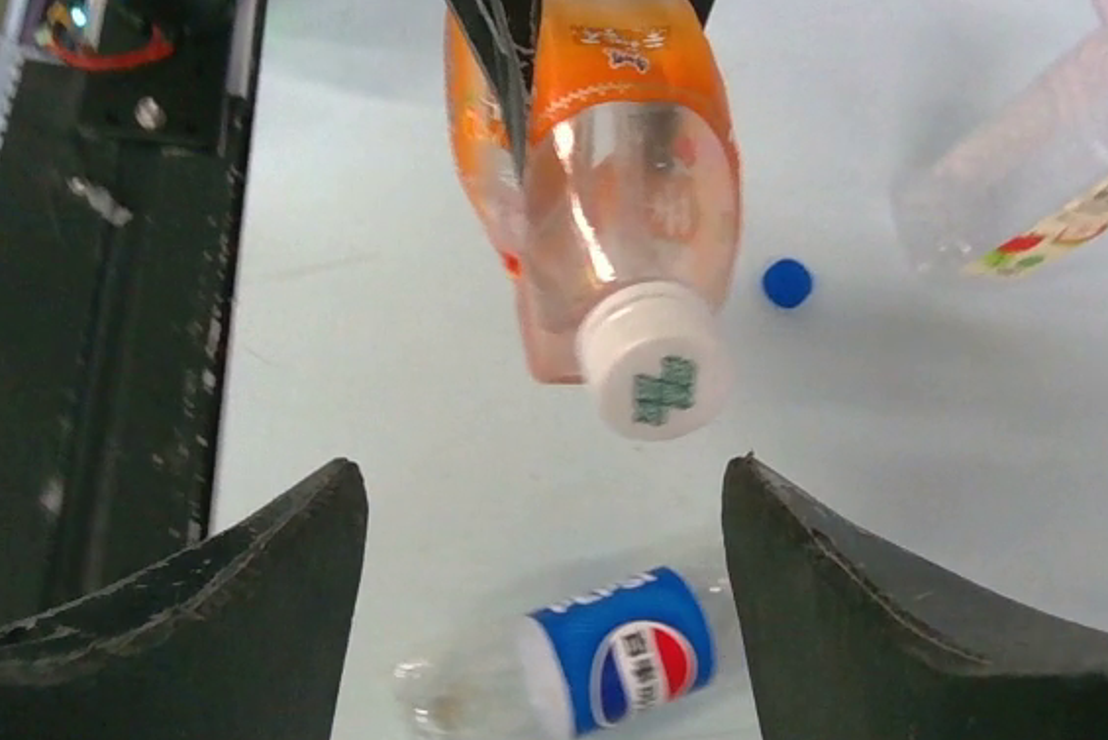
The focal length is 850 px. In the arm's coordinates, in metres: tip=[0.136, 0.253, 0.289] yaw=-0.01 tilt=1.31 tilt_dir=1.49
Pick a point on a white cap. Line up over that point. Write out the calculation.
White cap: at (655, 364)
Spot straight below the gripper: (394, 645)
Gap right in the picture ≈ 0.024 m
Gap up in the picture ≈ 0.025 m
Picture right, in the arm's axes = (cos(yaw), sin(yaw)) = (cos(-0.01), sin(-0.01)) = (1.000, -0.010)
Picture up, in the arm's axes = (-sin(yaw), cos(yaw)) = (0.010, 1.000)
Move = gap right · picture right + gap up · picture up = 0.024 · (1.000, -0.010) + 0.025 · (0.010, 1.000) = (0.024, 0.025) m
Goal = tip + move = (0.136, 0.253) + (0.024, 0.025) = (0.160, 0.278) m
Length of the move = √(0.024² + 0.025²) = 0.035 m
Lined up already (within 0.02 m)? 0.035 ≥ 0.02, so no
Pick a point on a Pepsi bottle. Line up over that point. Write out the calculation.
Pepsi bottle: at (540, 682)
Spot straight below the gripper: (394, 645)
Gap right in the picture ≈ 0.059 m
Gap up in the picture ≈ -0.018 m
Picture right, in the arm's axes = (cos(yaw), sin(yaw)) = (cos(-0.01), sin(-0.01)) = (1.000, -0.010)
Picture up, in the arm's axes = (-sin(yaw), cos(yaw)) = (0.010, 1.000)
Move = gap right · picture right + gap up · picture up = 0.059 · (1.000, -0.010) + (-0.018) · (0.010, 1.000) = (0.059, -0.019) m
Goal = tip + move = (0.136, 0.253) + (0.059, -0.019) = (0.195, 0.234) m
Length of the move = √(0.059² + (-0.019)²) = 0.062 m
Lined up already (within 0.02 m)? 0.062 ≥ 0.02, so no
